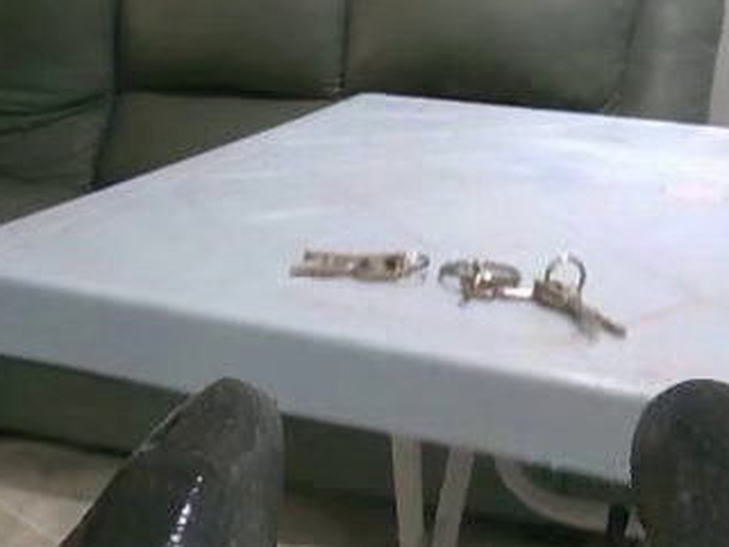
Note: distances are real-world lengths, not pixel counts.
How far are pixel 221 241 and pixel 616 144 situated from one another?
50.2 centimetres

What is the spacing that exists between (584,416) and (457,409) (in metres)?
0.05

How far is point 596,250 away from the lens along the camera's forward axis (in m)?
0.54

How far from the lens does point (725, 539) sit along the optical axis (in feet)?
0.25

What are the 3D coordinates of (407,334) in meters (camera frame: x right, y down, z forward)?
(0.018, 0.026, 0.387)

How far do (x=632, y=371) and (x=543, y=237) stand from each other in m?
0.20

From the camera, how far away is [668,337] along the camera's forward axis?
406 mm

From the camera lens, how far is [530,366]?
1.179 ft

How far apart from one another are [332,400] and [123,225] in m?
0.21

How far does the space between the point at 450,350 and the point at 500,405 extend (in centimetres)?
3.0

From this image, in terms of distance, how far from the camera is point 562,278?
48.1 centimetres

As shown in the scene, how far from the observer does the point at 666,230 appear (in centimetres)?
58.7

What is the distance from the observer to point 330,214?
1.890 ft

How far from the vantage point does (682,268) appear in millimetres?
510

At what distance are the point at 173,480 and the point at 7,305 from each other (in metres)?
0.38

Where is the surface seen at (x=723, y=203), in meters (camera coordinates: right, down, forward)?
(0.265, -0.052, 0.679)

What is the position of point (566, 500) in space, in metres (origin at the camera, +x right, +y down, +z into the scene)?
(0.189, 0.212, 0.838)

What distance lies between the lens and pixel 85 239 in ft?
1.64
